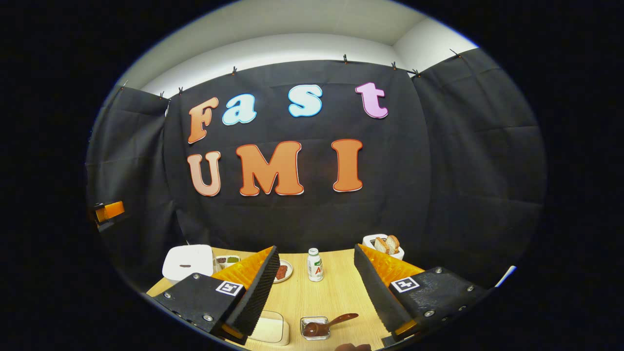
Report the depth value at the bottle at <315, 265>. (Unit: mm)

It's roughly 475 mm from the lens.

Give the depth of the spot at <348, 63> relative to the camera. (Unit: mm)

The camera is 717 mm from the spot at <348, 63>.

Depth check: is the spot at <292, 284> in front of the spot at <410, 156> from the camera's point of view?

yes

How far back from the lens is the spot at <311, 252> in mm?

It's 486 mm away.

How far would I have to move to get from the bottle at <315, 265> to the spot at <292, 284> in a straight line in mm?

Estimated: 152 mm.

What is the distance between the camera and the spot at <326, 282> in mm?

Estimated at 483 mm.

